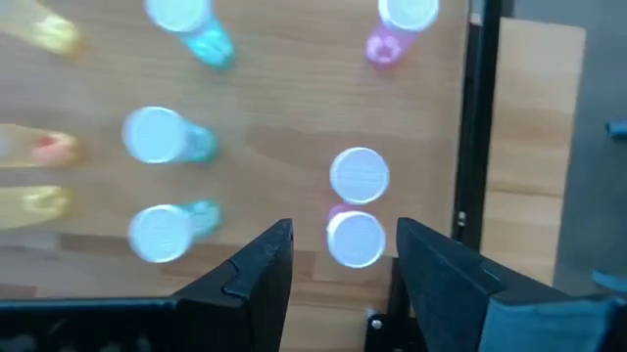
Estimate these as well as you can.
Determine the 3D coordinates of the yellow bottle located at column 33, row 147 in the camera frame, defined as x right, y down, z forward, and express them in inches. -> -6.5, -0.7, 7.1
